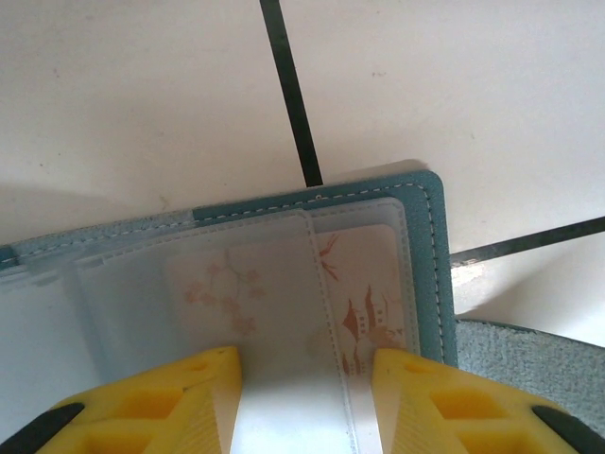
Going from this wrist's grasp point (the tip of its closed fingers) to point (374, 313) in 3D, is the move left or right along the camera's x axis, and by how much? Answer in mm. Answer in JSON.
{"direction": "right", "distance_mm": 17}

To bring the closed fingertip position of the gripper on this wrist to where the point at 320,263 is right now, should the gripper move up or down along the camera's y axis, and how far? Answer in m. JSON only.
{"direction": "up", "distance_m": 0.026}

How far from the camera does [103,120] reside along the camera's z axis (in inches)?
3.25

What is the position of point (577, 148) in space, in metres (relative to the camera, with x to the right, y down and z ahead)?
(0.064, -0.019, 0.086)

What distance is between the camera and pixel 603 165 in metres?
0.087

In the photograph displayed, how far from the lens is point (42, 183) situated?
86 millimetres

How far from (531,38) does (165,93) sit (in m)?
0.080

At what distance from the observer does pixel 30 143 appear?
0.084m

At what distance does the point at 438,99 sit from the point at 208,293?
2.76 inches

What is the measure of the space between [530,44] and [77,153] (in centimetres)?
10.3

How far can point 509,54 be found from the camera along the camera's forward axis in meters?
0.080

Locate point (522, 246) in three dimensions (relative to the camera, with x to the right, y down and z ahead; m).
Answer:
(0.055, 0.004, 0.092)

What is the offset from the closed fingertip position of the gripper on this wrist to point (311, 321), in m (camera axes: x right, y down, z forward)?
(0.001, -0.011, 0.001)

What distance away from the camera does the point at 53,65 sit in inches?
3.13

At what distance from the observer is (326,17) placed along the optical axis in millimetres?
78

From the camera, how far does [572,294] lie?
96mm

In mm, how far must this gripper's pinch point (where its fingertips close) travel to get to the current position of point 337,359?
9

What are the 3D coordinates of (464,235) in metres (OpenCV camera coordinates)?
(0.040, 0.001, 0.091)

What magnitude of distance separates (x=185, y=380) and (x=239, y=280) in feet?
0.088

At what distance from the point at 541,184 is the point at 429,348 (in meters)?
0.049

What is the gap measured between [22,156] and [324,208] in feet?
0.231

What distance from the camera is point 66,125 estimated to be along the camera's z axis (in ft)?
0.272
